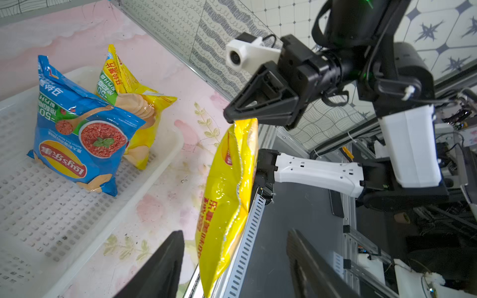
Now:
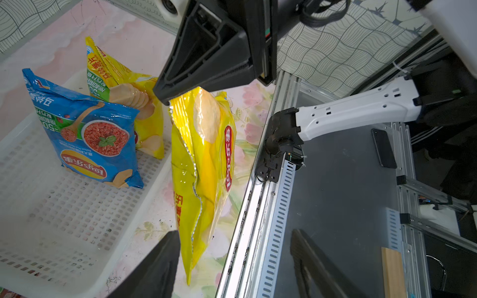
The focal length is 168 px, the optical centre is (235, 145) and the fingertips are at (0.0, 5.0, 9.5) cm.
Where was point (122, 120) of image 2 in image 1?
[127, 127]
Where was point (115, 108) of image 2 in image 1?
[123, 114]
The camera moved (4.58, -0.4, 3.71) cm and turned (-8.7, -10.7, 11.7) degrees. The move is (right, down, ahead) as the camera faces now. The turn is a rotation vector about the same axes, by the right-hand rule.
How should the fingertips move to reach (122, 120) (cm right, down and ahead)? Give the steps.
In image 1: (127, 127)
Lens distortion: small
With the camera's turn undone = (127, 127) rotated by (8.7, 10.7, -11.7) degrees = (162, 121)
Disparity in x = 162 - 122 = 40 px
Pixels from centre = 162 - 235 = -73 px
Depth = (focal length · move right - pixels from centre · move ahead) / disparity = (168 · 4.58 - (-73) · 3.71) / 40 = (769.44 - (-270.83)) / 40 = 1040.27 / 40 = 26.0 cm
Right of the camera ≈ -17.6 cm
Down from the camera ≈ -3.6 cm
Offset = (right, down, depth) - fingertips = (-17.6, -3.6, 26.0) - (0.0, 5.0, 9.5) = (-17.6, -8.6, 16.5) cm
Between the fingers? no
